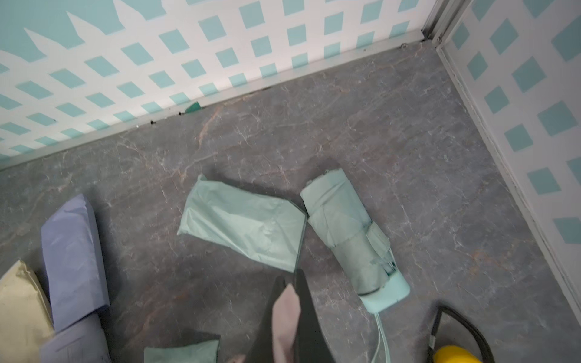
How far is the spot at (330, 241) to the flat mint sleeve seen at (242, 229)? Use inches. About 4.7 in.
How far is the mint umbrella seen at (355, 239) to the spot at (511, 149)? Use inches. About 10.5 in.
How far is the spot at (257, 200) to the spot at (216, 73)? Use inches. About 9.7 in.
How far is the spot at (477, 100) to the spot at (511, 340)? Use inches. About 12.0 in.
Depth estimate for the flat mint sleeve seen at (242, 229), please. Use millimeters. About 280 mm.
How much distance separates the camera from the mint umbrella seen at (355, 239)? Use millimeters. About 237 mm.
